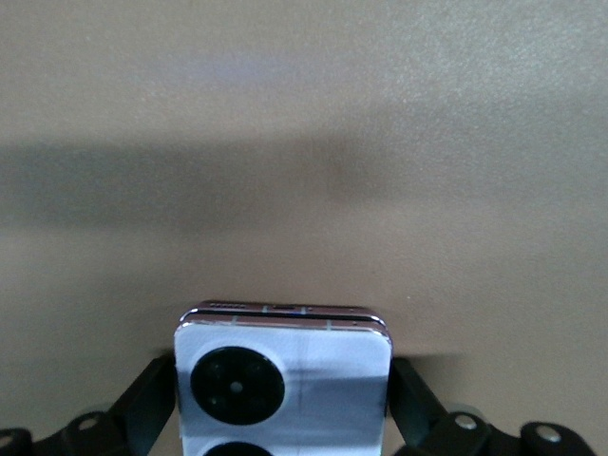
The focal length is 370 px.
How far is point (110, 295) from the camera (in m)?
0.13
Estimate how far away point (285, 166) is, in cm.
11.8
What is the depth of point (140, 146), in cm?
11.8
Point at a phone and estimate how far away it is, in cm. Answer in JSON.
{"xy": [279, 379], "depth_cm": 11.8}
